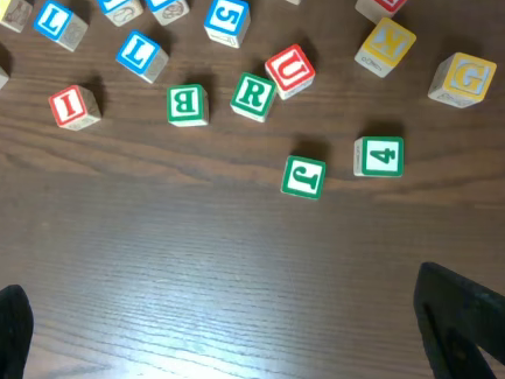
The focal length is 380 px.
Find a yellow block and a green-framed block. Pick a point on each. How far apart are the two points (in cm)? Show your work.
Yellow block: pixel (391, 40), depth ~ 29.0 cm
Green-framed block: pixel (304, 170), depth ~ 29.8 cm
Offset in the image plane ~ 12.0 cm
Depth offset = 29.8 - 29.0 = 0.8 cm
Total distance = sqrt(offset in the image plane**2 + depth offset**2) = sqrt(12.0**2 + 0.8**2) = 12.0 cm
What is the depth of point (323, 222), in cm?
32.4
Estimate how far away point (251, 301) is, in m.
0.332
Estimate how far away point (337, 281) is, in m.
0.320
